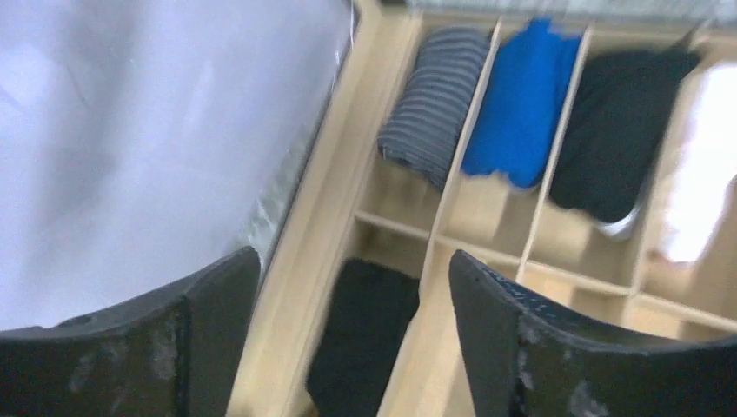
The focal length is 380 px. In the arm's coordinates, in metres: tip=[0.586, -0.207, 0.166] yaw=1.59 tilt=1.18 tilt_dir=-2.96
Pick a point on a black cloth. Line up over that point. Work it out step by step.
Black cloth: pixel (375, 304)
Going straight down, the gripper lands at: (415, 277)
Offset right in the picture ≈ -0.030 m
Offset up in the picture ≈ -0.017 m
Picture right, in the arm's axes = (cos(yaw), sin(yaw)) = (cos(1.59), sin(1.59)) = (-0.019, 1.000)
Picture up, in the arm's axes = (-sin(yaw), cos(yaw)) = (-1.000, -0.019)
Move = offset right * picture right + offset up * picture up = -0.030 * (-0.019, 1.000) + (-0.017) * (-1.000, -0.019) = (0.018, -0.030) m
Target = tip + move = (0.586, -0.207) + (0.018, -0.030) = (0.604, -0.237) m
Distance to move = sqrt(0.018^2 + (-0.030)^2) = 0.035 m
Already lined up (within 0.02 m)? 0.035 >= 0.02, so no
